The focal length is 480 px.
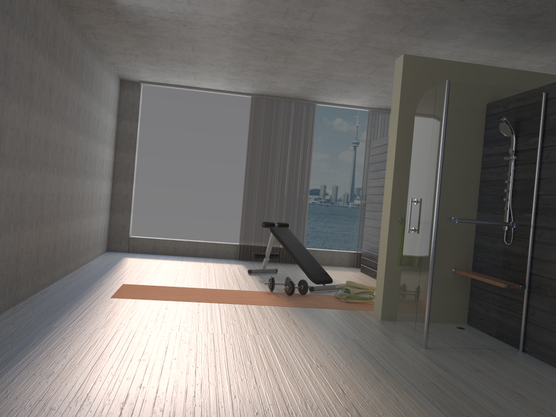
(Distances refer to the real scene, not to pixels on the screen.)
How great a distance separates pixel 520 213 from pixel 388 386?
1.88 m

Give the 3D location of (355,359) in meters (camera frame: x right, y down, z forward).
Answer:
(0.54, 1.04, 3.32)

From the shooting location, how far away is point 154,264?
6.86 meters

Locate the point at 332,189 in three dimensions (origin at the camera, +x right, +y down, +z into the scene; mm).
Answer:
(4275, -1525, 38106)

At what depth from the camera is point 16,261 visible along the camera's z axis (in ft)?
12.8

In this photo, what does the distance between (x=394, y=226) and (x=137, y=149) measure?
16.1ft

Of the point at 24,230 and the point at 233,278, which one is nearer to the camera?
the point at 24,230

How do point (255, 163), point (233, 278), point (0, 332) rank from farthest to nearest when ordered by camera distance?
point (255, 163), point (233, 278), point (0, 332)

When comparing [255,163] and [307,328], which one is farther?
[255,163]

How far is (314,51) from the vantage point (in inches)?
215

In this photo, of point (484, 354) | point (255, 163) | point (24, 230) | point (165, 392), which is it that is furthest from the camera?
point (255, 163)

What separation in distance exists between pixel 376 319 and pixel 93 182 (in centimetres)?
409

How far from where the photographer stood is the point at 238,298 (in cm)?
499

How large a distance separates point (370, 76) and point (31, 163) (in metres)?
4.21

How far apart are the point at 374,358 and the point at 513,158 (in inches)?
75.1

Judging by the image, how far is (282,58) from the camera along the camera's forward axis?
582cm

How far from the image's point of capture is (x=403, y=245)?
4494 mm

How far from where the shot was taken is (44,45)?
416cm

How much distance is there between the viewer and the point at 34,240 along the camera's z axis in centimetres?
431

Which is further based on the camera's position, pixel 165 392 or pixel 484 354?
pixel 484 354

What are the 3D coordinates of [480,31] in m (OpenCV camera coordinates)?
(1.87, -1.64, 4.46)

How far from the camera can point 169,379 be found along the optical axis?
106 inches

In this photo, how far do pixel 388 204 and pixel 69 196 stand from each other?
3.43 metres
